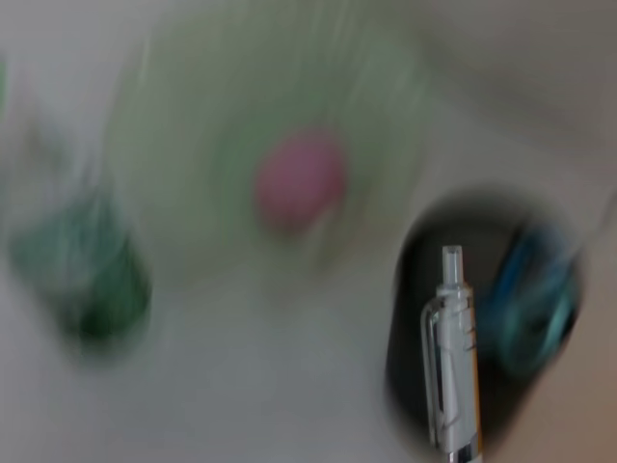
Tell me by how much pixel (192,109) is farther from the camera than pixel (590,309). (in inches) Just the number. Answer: 3.1
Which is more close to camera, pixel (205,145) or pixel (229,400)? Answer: pixel (229,400)
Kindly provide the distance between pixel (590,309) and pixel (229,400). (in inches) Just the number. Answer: 9.3
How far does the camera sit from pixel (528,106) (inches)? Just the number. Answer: 17.3
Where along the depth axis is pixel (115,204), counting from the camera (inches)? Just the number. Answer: 17.4
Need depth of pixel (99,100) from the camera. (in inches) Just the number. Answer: 19.8
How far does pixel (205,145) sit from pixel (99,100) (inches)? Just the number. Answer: 4.5
